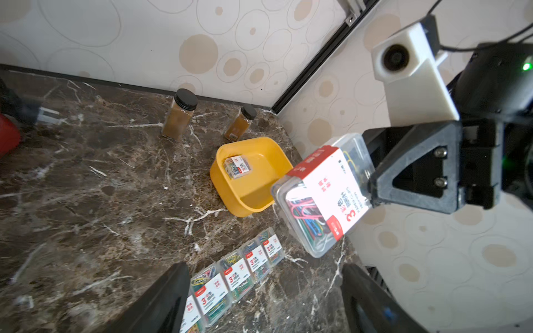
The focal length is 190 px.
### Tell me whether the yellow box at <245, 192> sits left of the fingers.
Yes

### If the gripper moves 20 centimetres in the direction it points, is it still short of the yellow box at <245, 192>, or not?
Yes

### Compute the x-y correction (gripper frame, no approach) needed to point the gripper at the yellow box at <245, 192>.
4.8 centimetres left / 18.4 centimetres down

